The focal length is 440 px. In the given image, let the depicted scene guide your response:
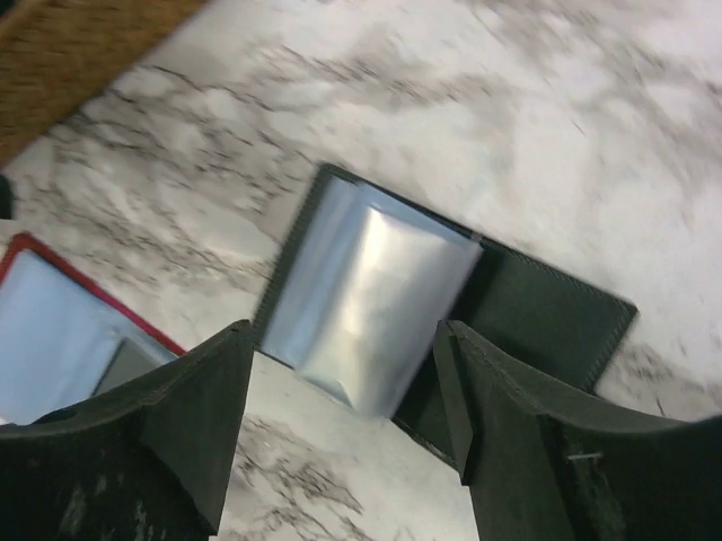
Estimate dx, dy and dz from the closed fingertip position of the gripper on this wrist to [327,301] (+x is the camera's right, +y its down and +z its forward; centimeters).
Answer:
(-1.3, -0.5, 7.9)

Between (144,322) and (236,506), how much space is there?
117 mm

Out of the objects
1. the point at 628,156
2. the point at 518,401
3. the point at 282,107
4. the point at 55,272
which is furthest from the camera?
the point at 55,272

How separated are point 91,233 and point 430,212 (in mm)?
189

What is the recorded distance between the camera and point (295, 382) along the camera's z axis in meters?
0.236

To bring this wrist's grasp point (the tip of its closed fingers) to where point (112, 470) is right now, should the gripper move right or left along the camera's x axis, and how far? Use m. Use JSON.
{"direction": "left", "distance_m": 0.036}

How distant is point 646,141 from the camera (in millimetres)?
195

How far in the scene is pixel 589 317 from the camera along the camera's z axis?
0.670 feet

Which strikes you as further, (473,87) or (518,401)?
(473,87)

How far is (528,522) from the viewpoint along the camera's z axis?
0.082 m

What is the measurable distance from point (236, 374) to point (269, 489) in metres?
0.139

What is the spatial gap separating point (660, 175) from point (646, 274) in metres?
0.045

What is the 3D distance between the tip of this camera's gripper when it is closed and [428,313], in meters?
0.079

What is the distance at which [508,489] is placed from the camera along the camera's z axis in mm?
94

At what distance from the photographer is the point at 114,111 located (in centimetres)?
23.8

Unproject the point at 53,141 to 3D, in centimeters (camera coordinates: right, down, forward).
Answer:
(-17.5, -7.5, 24.6)

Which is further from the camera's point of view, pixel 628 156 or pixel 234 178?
pixel 234 178

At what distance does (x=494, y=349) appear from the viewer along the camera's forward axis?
114mm

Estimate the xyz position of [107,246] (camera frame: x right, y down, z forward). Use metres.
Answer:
(-0.145, -0.016, 0.247)

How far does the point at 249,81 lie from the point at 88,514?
206 mm

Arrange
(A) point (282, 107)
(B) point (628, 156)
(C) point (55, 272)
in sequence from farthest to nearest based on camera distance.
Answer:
(C) point (55, 272), (A) point (282, 107), (B) point (628, 156)

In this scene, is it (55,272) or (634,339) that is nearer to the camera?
(634,339)

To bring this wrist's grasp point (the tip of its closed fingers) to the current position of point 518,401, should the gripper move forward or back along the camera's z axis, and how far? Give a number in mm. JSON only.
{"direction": "back", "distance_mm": 63}

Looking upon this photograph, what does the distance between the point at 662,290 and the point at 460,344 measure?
124 millimetres

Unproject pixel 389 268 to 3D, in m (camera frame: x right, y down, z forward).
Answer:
(0.012, -0.002, 0.220)

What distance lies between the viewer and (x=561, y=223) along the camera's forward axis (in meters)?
0.205

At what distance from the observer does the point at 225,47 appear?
8.79 inches
